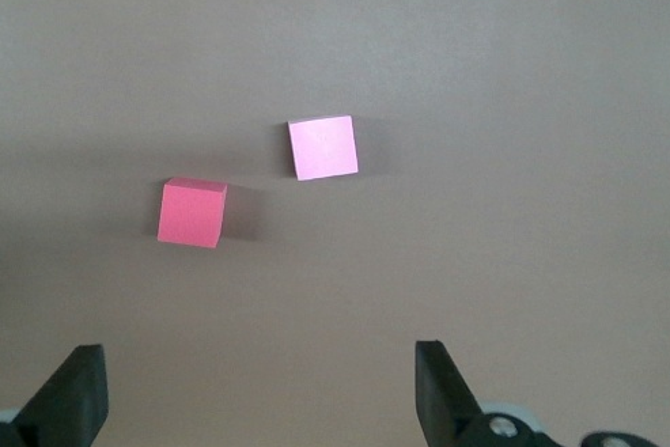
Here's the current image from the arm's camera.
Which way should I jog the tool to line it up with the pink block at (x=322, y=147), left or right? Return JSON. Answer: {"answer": "right"}
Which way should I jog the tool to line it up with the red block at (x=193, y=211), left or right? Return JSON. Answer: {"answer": "left"}
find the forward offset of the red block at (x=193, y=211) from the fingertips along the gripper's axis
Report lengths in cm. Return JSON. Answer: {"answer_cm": 37.1}
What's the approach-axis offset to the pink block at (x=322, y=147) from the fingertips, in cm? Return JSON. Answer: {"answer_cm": 37.4}
